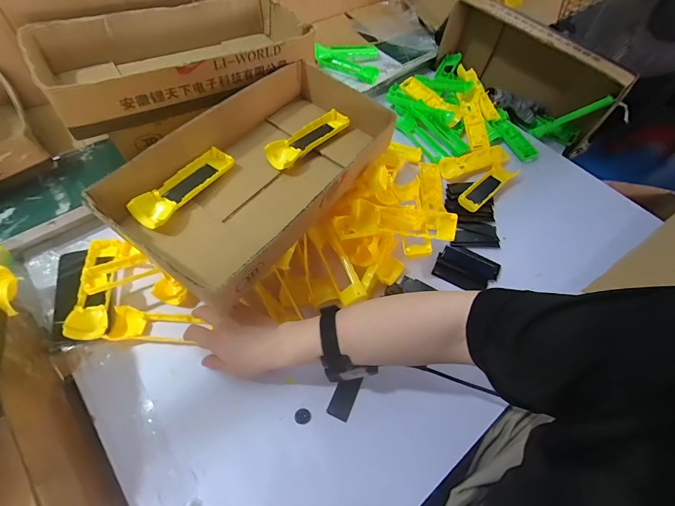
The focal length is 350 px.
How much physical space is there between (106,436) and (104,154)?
1.542ft

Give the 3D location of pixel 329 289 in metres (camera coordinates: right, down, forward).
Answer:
(-0.013, 0.058, 0.551)

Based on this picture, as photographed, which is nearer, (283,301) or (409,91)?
(283,301)

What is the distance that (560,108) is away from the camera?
34.37 inches

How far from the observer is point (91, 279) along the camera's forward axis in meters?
0.491

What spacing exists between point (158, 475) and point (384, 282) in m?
0.402

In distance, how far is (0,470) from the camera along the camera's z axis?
34.0 cm

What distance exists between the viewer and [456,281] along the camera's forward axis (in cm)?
60.3

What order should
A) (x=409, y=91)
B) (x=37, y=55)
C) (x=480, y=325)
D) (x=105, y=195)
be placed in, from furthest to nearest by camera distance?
(x=409, y=91) → (x=37, y=55) → (x=105, y=195) → (x=480, y=325)

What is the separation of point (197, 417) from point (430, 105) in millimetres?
778

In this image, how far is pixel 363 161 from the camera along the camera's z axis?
1.715 ft

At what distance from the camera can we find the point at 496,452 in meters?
0.483

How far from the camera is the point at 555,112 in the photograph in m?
0.901

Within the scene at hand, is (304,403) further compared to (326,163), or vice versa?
(326,163)

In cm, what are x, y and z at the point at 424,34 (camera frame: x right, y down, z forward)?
(22.1, -55.6, 88.0)

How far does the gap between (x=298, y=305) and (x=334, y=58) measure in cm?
60.6

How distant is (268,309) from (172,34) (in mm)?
539

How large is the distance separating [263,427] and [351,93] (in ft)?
1.762

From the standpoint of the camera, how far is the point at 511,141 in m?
0.784

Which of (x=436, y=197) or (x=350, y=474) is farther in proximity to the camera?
(x=436, y=197)

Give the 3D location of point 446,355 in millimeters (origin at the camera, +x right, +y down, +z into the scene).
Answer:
(114, 108, 364)

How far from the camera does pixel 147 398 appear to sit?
472mm

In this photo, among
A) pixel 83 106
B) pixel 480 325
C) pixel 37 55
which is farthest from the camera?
pixel 37 55
